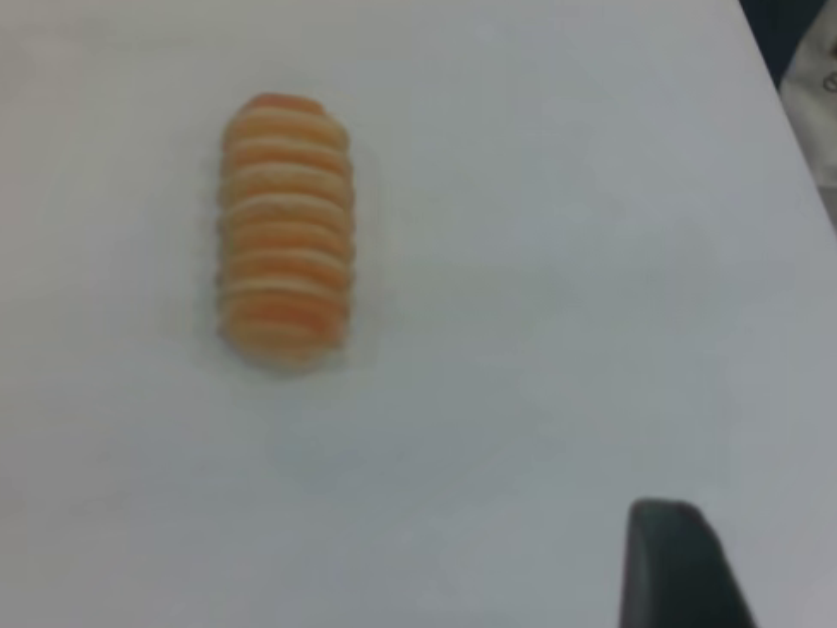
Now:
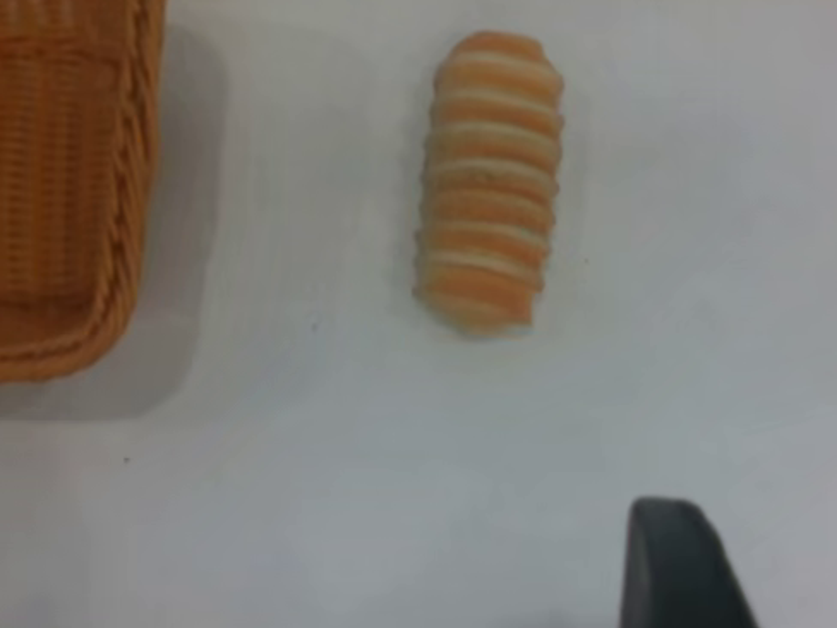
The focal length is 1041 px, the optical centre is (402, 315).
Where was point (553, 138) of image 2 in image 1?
[343, 178]
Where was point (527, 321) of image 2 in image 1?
[338, 346]
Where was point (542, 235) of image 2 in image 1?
[343, 262]
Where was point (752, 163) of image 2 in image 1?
[534, 194]
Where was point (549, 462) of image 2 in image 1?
[378, 485]
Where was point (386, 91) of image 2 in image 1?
[179, 166]
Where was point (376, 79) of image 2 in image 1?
[167, 156]
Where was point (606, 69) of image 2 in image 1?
[388, 129]
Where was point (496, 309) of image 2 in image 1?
[302, 330]
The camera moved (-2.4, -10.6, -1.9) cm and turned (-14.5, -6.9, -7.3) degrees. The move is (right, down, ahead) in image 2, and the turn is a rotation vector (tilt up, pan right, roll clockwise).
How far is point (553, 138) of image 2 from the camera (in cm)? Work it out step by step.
In image 1: (343, 178)
Lens distortion: small
With the camera's turn undone = (343, 178) rotated by (14.5, 6.9, 7.3) degrees = (506, -104)
Parallax in y = -104 - 138 = -242 px
Pixels from centre = -104 - 315 = -419 px
Depth = (focal length * move down - pixels from centre * move ahead) / parallax = (1041 * (-10.6) - (-419) * (-1.9)) / (-242) = (-11034.6 - 796.1) / (-242) = -11830.7 / (-242) = 48.9 cm
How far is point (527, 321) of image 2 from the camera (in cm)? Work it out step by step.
In image 1: (338, 346)
Lens distortion: small
With the camera's turn undone = (338, 346) rotated by (14.5, 6.9, 7.3) degrees = (477, 78)
Parallax in y = 78 - 321 = -243 px
Pixels from centre = 78 - 315 = -237 px
Depth = (focal length * move down - pixels from centre * move ahead) / parallax = (1041 * (-10.6) - (-237) * (-1.9)) / (-243) = (-11034.6 - 450.3) / (-243) = -11484.9 / (-243) = 47.3 cm
